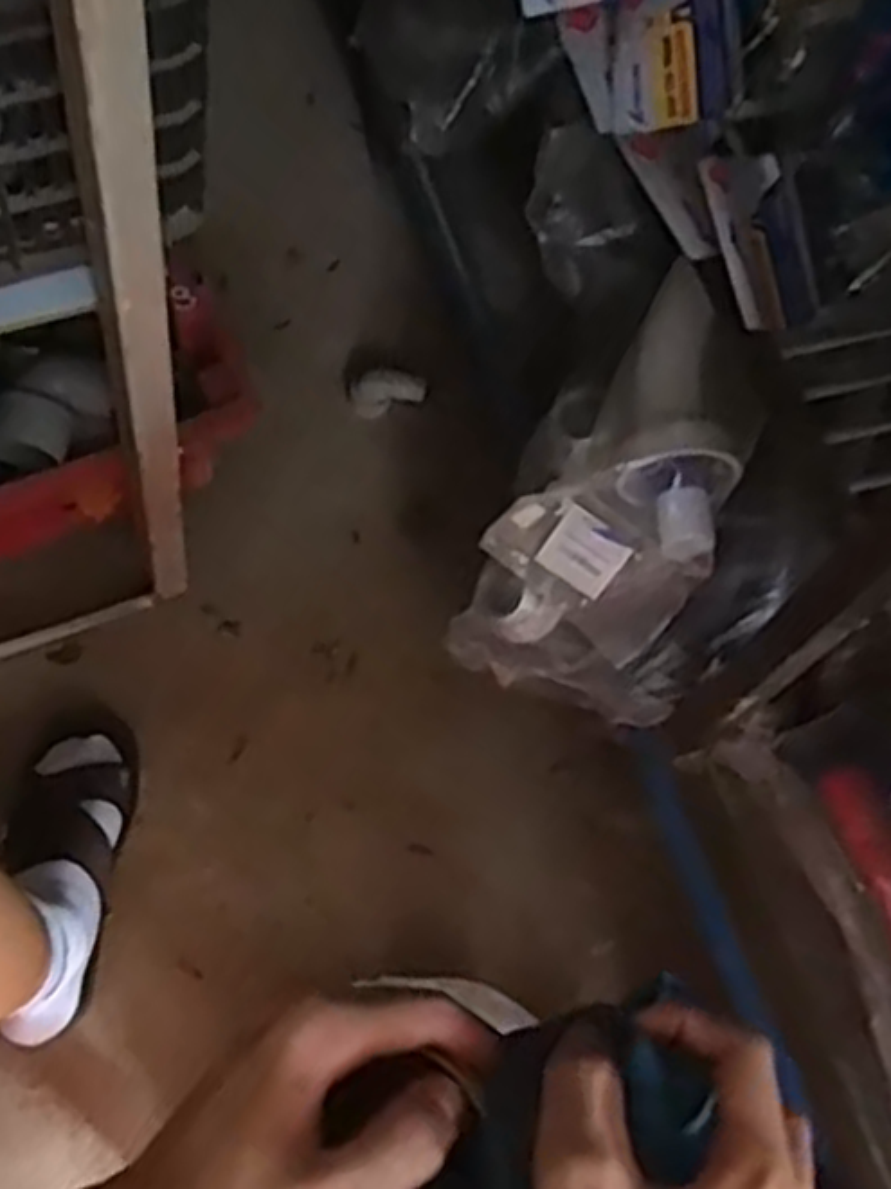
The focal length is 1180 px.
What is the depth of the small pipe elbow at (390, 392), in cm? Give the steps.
Edges: (350, 406), (426, 381)
Real span ≈ 7.6 cm
Span in pixels = √((426 − 350)² + (406 − 381)²) = 80 px
Distance = focal length × real span ÷ span in pixels = 1180 × 7.6 ÷ 80 = 112.1 cm
